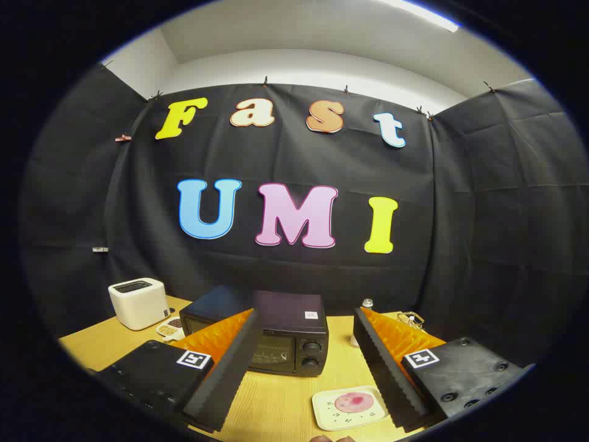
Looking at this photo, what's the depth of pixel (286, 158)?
Approximately 90.6 cm.
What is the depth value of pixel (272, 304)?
Approximately 46.2 cm.
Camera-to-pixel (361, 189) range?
Approximately 91.6 cm.
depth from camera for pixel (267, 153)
Approximately 90.5 cm.
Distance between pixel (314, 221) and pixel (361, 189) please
Approximately 29.0 cm.
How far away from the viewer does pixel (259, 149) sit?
Approximately 90.4 cm.
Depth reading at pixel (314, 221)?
Approximately 89.7 cm.
